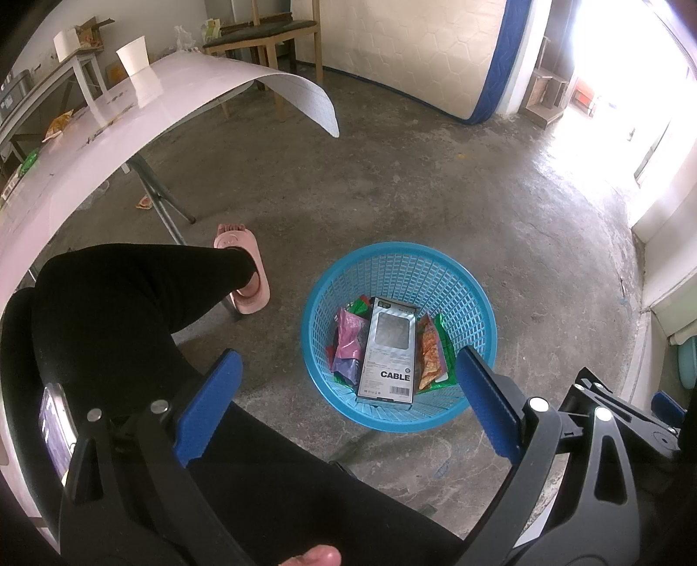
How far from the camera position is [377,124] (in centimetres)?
93.4

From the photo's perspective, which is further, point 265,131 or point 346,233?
point 265,131

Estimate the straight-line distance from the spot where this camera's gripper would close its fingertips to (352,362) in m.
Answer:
0.26

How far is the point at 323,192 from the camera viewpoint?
2.411 ft

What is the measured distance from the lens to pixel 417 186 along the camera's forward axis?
0.75 metres

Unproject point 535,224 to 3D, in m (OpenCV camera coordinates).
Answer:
(0.587, -0.176, 0.694)

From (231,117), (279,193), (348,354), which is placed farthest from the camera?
(231,117)

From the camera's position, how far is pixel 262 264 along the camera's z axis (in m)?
0.61

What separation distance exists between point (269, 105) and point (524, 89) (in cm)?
138.9

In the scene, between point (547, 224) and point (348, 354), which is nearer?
point (348, 354)

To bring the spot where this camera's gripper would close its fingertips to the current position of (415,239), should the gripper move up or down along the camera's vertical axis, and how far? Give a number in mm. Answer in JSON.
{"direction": "up", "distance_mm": 133}

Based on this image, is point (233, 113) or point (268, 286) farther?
point (233, 113)

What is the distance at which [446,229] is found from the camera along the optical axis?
66.9cm

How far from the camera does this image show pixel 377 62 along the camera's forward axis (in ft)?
3.38

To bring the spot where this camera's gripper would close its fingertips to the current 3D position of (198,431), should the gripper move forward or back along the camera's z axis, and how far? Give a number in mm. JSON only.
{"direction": "back", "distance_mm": 64}

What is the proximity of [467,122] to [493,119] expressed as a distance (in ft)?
0.82

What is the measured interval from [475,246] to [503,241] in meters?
0.10

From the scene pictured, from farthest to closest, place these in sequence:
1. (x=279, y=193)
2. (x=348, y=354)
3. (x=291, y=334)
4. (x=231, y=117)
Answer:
1. (x=231, y=117)
2. (x=279, y=193)
3. (x=291, y=334)
4. (x=348, y=354)

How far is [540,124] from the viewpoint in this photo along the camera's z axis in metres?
1.08

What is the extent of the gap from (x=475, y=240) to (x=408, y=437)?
1.663 feet

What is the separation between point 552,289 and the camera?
581 mm

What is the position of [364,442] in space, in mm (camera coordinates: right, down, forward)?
(25, 304, 431)

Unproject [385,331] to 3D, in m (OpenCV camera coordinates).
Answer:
(0.054, 0.084, 0.420)

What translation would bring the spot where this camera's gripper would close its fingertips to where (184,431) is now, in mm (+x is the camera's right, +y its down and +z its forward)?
(-50, 11, -71)

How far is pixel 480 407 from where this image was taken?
8.0cm

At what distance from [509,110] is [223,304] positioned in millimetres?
1579

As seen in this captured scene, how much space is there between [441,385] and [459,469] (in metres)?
0.24
